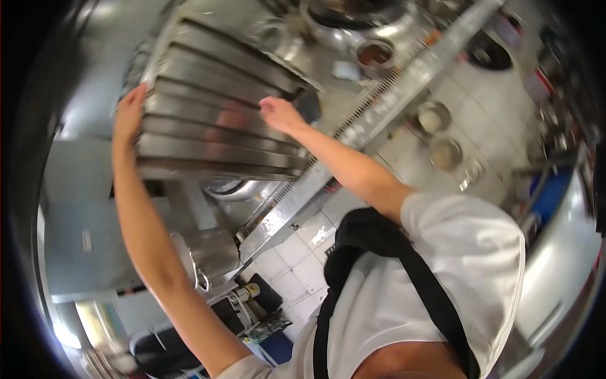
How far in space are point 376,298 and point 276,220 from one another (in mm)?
615

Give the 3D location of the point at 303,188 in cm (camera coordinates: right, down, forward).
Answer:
(-3.0, 0.3, 69.0)

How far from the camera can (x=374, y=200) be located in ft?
1.20

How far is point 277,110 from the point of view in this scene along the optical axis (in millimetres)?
412

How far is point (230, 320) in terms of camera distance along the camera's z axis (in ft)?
4.13

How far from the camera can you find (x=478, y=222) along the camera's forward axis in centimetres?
14.3

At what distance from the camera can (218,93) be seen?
44.4 centimetres

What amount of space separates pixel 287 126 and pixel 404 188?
0.891 ft

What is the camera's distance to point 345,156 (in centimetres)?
37.2

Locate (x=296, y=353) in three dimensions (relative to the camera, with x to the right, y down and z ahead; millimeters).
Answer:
(-20, 211, 181)

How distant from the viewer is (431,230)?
193mm

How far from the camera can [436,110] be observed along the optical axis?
985 millimetres

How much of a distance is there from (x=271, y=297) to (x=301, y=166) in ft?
5.40

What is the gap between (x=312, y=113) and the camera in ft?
2.21

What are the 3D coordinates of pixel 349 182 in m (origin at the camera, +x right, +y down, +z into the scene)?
(0.075, -0.009, 0.387)
